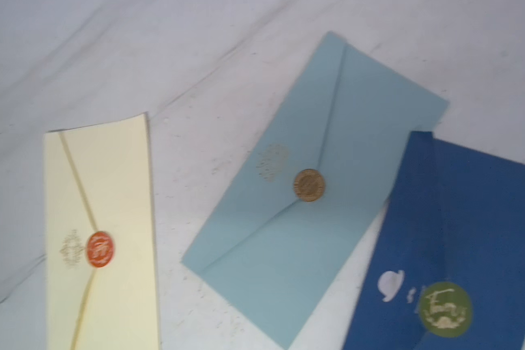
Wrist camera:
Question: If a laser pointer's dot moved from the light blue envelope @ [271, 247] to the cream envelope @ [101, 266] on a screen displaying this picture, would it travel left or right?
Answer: left

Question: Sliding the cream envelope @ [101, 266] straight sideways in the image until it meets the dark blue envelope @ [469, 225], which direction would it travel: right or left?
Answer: right

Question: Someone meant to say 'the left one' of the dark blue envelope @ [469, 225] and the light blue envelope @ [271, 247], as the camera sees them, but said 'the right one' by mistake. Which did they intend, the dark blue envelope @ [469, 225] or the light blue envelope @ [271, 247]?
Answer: the light blue envelope

